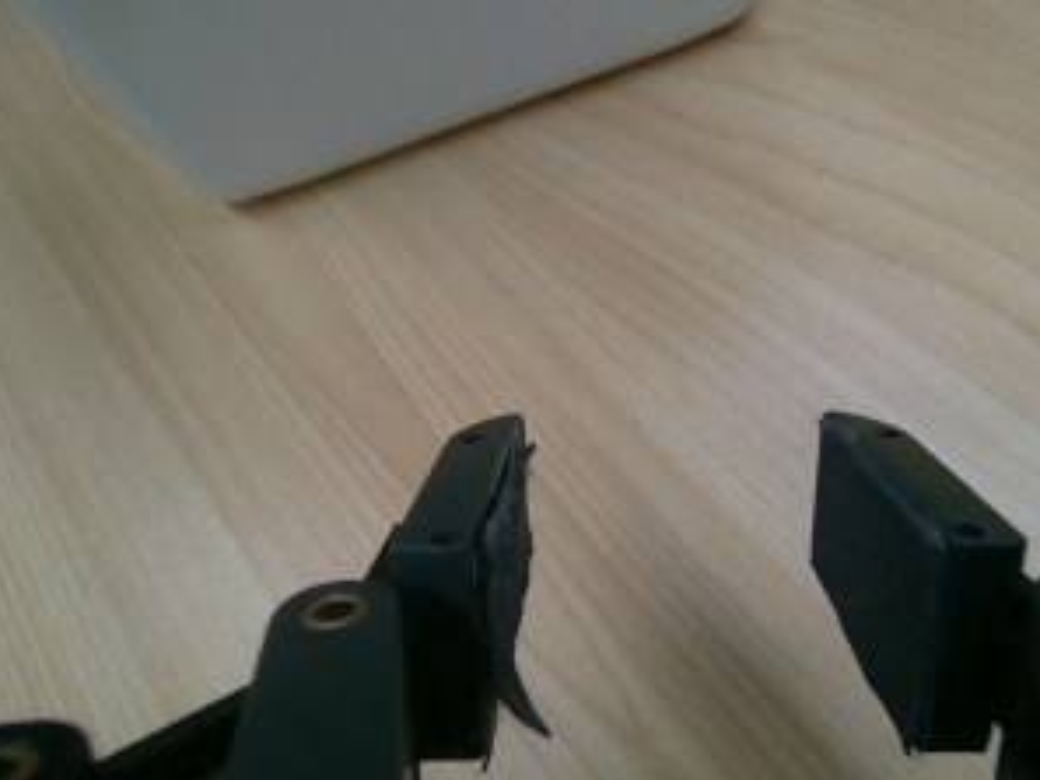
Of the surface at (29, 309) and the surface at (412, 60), the surface at (29, 309) is lower.
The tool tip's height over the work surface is 0.032 metres.
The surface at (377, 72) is 0.027 metres above the work surface.
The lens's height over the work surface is 0.136 metres.
